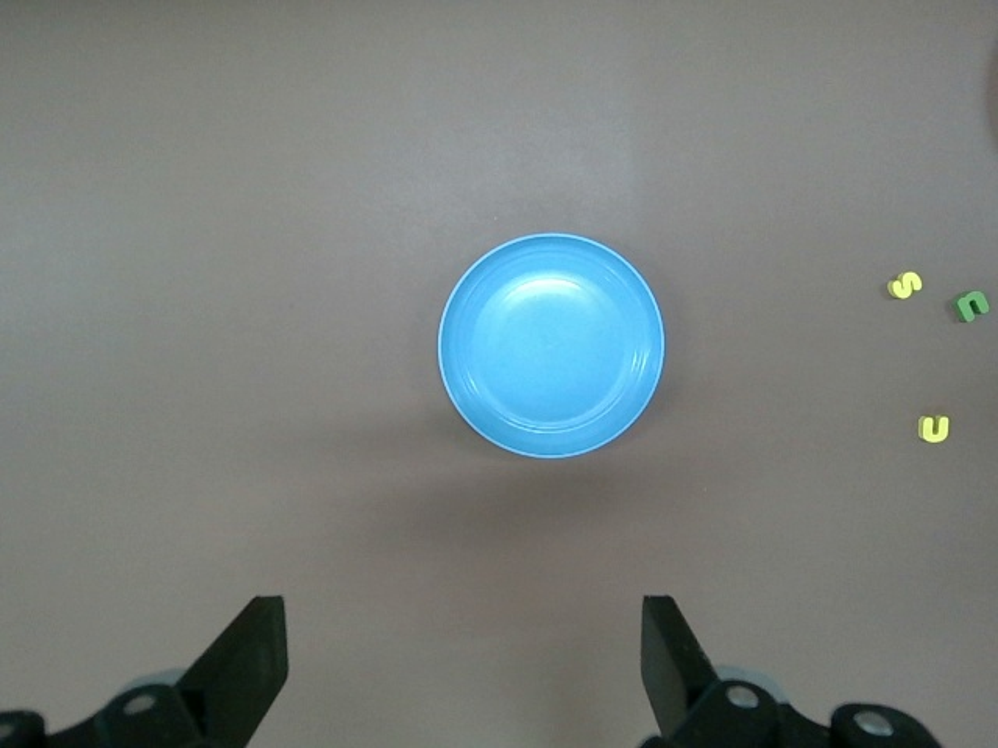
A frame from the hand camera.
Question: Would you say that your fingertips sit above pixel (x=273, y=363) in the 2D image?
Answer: no

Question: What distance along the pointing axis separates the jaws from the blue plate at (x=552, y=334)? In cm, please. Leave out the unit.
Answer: 38.7

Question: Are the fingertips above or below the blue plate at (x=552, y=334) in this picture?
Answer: below

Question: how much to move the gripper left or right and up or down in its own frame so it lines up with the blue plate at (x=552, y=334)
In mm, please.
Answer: 53 to the right, then 71 up

